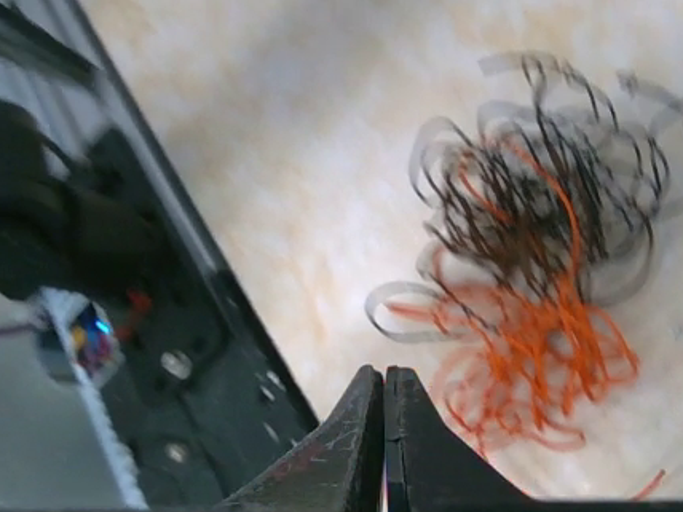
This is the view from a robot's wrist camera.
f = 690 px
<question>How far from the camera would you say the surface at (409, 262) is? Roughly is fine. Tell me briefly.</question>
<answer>Approximately 0.35 metres.</answer>
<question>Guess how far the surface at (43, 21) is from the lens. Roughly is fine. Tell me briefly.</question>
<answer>Approximately 0.59 metres.</answer>
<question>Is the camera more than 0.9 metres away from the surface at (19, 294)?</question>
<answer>No</answer>
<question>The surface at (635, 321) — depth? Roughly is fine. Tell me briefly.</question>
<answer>Maybe 0.28 metres.</answer>
